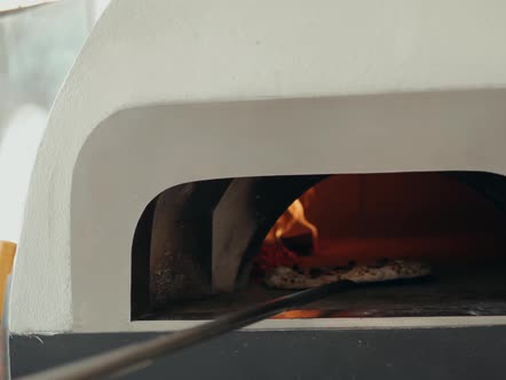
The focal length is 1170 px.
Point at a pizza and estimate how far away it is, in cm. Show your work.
Pixel: (345, 272)
Edges: (265, 279), (431, 268)
Size in the image = √((431 - 265)² + (279 - 268)²) = 166 px
Actual size ≈ 30.0 cm
Depth = focal length × actual size / size in the image = 1170 × 30.0 / 166 = 211.4 cm
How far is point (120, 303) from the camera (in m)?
1.698
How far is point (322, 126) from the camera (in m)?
1.661
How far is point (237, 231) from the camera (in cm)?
208.9
